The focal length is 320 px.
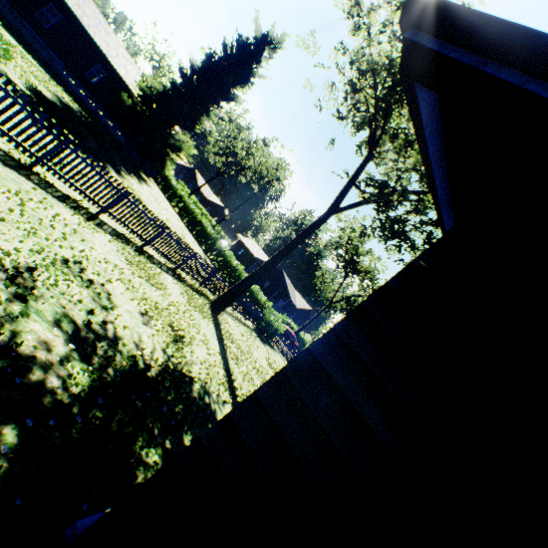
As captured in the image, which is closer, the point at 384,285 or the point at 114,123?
the point at 384,285

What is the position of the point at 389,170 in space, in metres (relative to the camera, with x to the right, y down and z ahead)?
(8.61, -7.76, 23.63)

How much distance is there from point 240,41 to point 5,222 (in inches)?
1280

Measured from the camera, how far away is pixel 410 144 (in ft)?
65.2

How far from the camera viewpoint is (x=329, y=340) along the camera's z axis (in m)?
2.22

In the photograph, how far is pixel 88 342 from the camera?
5741 mm

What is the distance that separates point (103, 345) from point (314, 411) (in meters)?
5.21

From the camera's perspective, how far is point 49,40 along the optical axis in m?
25.2

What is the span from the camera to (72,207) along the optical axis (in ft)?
30.5

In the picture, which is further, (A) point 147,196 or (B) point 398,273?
(A) point 147,196

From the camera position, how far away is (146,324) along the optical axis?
8.44 meters

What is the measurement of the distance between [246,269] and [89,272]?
58.7 metres

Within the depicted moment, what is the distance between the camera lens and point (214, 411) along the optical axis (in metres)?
8.44

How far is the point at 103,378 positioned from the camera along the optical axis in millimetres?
5444

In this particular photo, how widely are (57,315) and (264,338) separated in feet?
73.8

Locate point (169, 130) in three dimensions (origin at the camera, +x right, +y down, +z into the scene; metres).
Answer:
(-10.70, -14.75, 31.91)

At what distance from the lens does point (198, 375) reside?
9.18 meters

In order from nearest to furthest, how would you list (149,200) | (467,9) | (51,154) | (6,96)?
(467,9), (6,96), (51,154), (149,200)

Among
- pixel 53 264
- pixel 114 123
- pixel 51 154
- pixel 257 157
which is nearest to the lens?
pixel 53 264

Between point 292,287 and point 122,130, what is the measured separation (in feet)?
132

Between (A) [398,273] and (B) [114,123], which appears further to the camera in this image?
(B) [114,123]

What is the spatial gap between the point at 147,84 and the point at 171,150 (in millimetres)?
6382

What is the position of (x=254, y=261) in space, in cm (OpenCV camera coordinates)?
(-414, -267, 6649)
